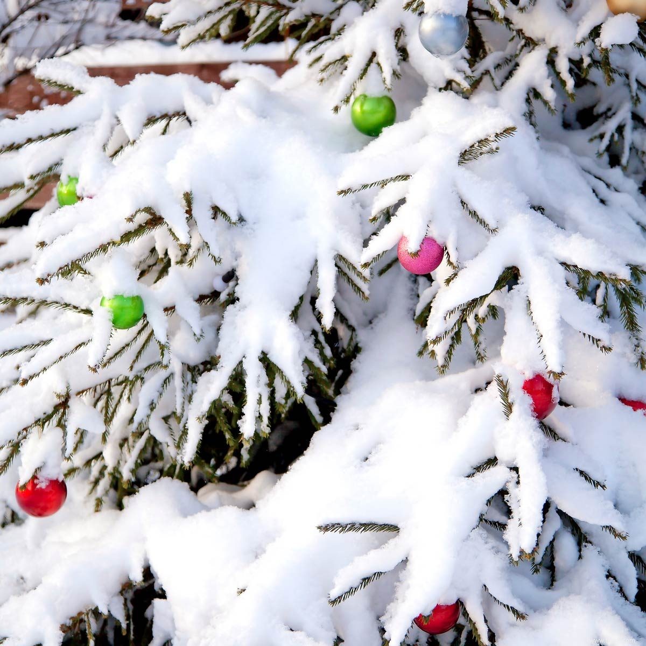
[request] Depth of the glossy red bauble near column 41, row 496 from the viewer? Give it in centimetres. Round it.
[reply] Around 115 centimetres
